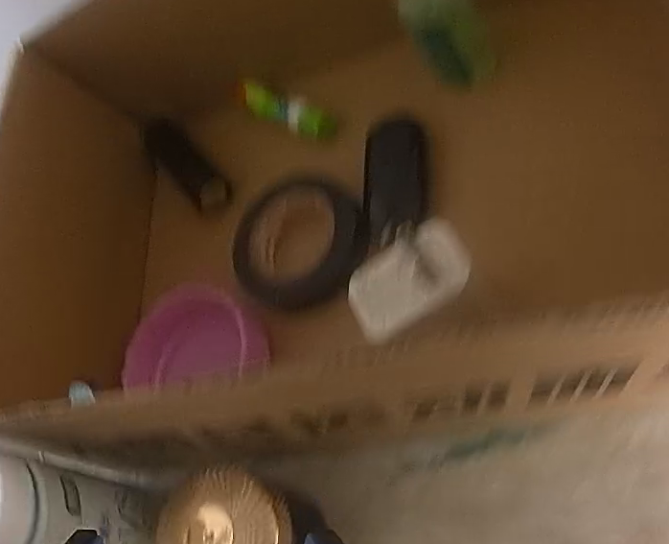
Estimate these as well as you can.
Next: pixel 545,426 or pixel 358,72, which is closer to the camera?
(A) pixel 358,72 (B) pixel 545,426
(B)
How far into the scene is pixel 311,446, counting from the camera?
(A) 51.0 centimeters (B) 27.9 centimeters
(B)
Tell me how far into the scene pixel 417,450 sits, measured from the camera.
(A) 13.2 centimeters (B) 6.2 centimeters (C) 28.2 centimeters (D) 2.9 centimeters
(C)
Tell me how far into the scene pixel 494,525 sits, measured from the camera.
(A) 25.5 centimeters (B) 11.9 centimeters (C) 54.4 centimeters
(A)
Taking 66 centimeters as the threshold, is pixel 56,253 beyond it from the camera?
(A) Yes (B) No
(B)
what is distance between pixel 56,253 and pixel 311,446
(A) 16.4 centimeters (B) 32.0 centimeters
(A)
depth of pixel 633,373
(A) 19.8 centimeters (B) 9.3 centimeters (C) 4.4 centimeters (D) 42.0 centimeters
(A)
